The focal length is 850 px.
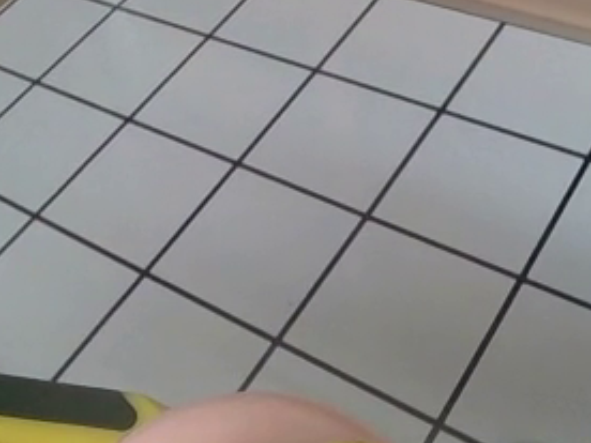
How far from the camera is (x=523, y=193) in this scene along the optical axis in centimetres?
51.7

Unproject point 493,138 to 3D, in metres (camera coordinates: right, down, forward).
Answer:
(0.127, -0.054, 0.549)

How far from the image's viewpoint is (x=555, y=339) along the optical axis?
0.455m

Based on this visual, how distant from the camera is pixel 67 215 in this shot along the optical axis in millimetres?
562

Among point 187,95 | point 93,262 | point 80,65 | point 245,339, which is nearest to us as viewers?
point 245,339

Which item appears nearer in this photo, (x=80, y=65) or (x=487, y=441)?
(x=487, y=441)

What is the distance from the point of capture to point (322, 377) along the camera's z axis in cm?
46.1

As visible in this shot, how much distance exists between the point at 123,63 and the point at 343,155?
0.680ft

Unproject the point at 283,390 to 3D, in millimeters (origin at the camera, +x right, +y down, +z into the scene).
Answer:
(-7, 91, 459)

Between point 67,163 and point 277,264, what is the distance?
0.184 meters

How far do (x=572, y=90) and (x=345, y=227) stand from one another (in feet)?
0.597

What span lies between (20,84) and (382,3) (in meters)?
0.291

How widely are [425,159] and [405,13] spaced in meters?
0.149

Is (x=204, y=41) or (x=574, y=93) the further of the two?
(x=204, y=41)

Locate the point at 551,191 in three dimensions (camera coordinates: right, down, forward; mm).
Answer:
(153, -18, 515)

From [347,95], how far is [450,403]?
9.48 inches

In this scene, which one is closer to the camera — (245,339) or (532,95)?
(245,339)

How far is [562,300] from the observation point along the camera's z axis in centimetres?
46.9

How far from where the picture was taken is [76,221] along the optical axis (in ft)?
1.825

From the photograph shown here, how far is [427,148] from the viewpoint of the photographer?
1.812ft

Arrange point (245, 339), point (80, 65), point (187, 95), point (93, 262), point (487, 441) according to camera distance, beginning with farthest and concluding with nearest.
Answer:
point (80, 65) > point (187, 95) > point (93, 262) > point (245, 339) > point (487, 441)

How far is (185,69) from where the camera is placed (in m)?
0.638

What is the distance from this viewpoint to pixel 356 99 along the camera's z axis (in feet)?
1.936
